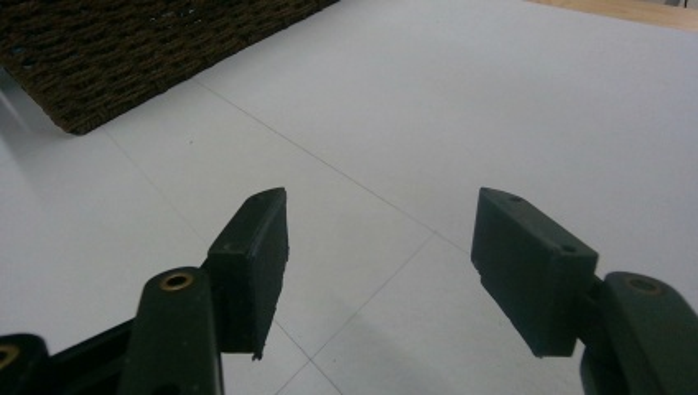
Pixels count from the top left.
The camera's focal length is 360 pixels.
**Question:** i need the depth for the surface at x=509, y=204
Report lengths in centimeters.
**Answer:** 9.0 cm, roughly.

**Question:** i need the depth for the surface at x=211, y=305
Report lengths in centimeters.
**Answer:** 6.0 cm, roughly.

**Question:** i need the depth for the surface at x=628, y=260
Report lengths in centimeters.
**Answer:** 17.2 cm, roughly.

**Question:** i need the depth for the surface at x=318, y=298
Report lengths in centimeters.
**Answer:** 17.9 cm, roughly.

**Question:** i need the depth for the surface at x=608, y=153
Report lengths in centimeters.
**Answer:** 21.8 cm, roughly.

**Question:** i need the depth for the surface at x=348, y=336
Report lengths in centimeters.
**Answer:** 16.5 cm, roughly.

